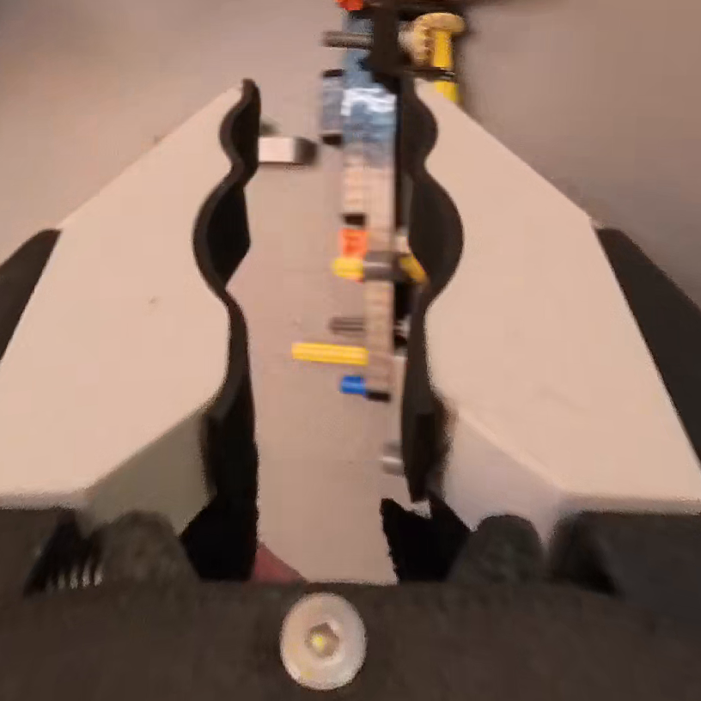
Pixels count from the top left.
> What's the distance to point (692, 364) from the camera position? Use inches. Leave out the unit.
3.1
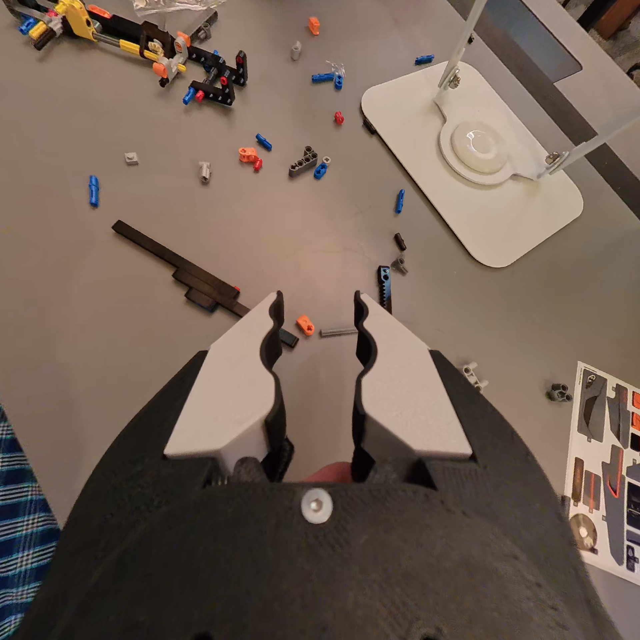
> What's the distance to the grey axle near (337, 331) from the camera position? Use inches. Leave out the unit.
8.1
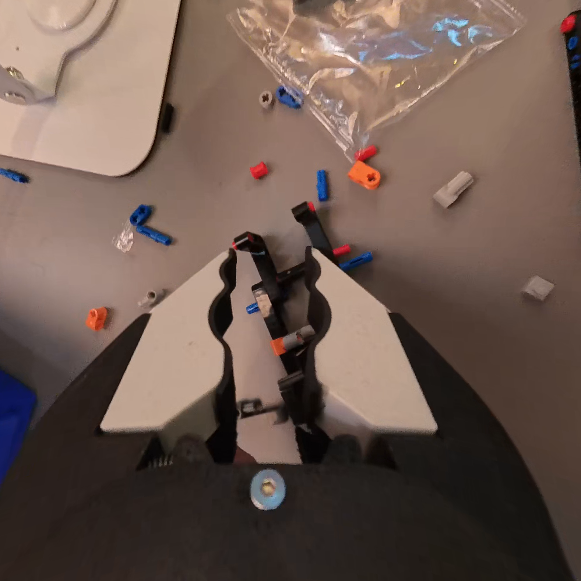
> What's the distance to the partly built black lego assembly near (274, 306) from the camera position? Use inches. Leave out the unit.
6.3
